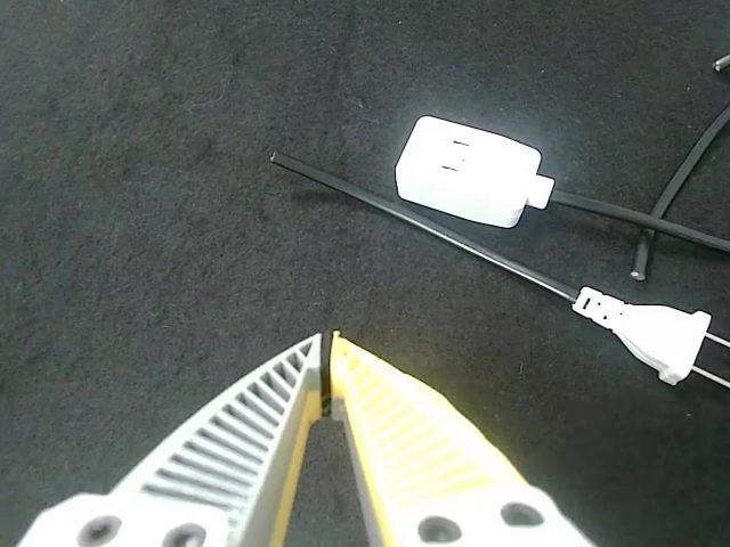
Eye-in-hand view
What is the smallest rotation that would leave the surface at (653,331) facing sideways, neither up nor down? About 78°
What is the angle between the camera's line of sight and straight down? About 23°
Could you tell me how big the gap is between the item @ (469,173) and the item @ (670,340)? About 3.2 cm
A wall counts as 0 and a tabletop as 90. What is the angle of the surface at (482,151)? About 87°
